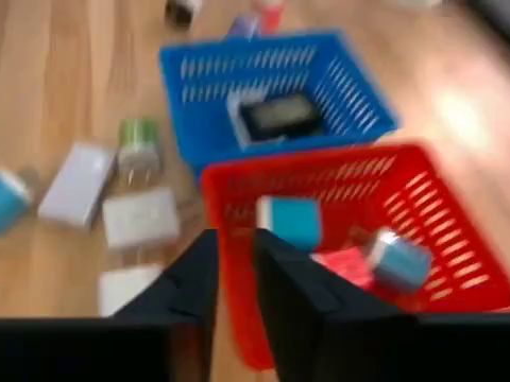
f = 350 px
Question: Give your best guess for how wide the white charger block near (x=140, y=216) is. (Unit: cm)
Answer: It measures about 4.7 cm.

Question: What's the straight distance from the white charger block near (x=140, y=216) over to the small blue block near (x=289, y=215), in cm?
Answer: That's roughly 9.7 cm.

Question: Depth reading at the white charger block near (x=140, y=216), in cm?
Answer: That's 23.0 cm.

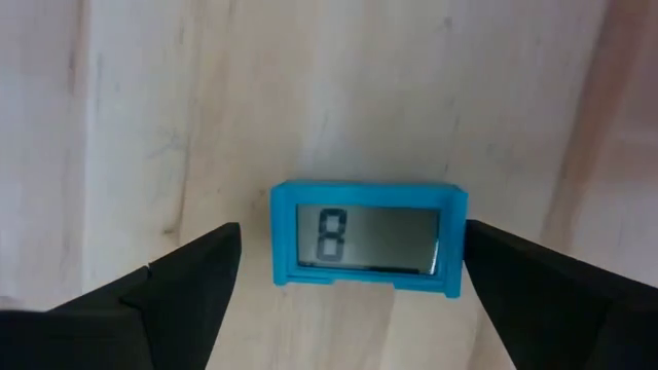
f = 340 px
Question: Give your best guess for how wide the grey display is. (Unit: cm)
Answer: It measures about 2.2 cm.

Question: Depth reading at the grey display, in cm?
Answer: That's 11.7 cm.

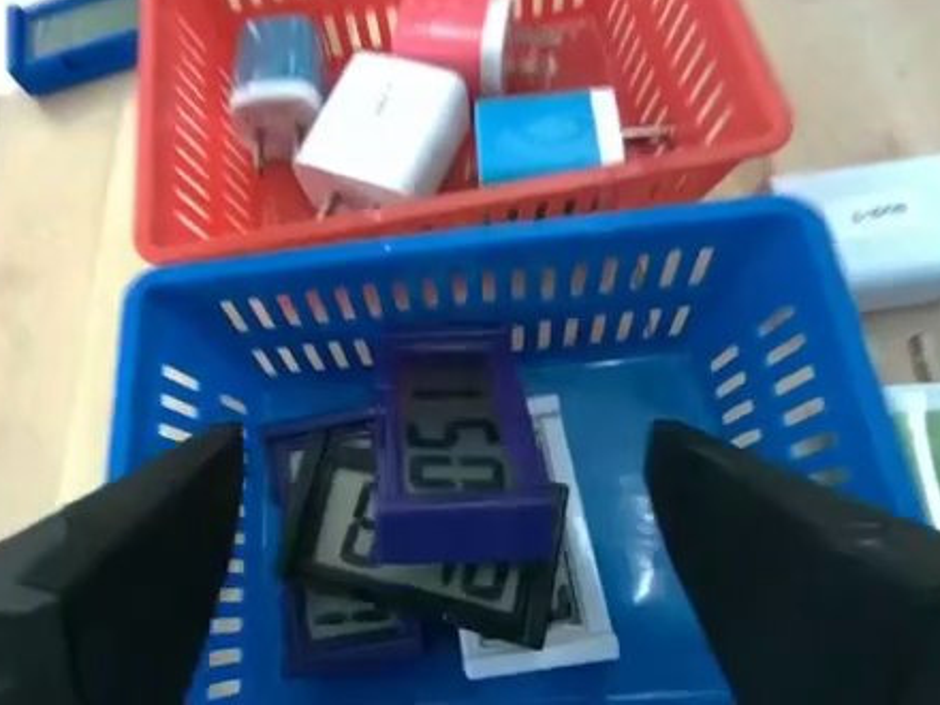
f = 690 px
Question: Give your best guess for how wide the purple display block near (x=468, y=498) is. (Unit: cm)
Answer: It measures about 3.3 cm.

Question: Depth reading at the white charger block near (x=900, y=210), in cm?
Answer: That's 17.4 cm.

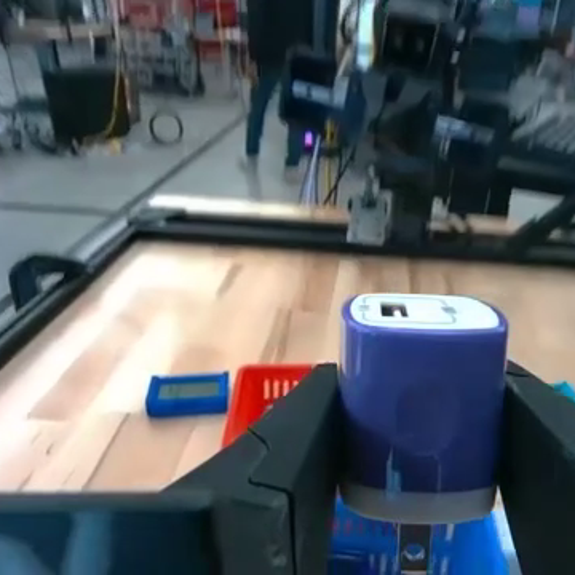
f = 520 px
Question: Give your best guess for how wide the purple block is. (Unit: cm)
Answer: It measures about 2.6 cm.

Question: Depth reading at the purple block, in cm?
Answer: That's 8.2 cm.

